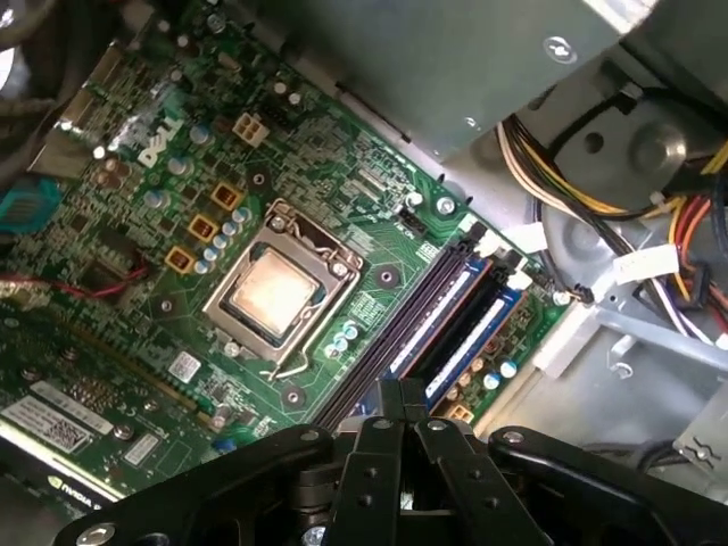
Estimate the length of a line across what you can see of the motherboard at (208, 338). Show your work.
Actual size ≈ 18.1 cm
Opposite edges: (83, 495), (374, 132)
Size in the image = sqrt((374 - 83)^2 + (495 - 132)^2) = 465 px
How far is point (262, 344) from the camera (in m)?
0.21
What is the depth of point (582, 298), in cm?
21.5
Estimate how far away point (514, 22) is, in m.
0.08
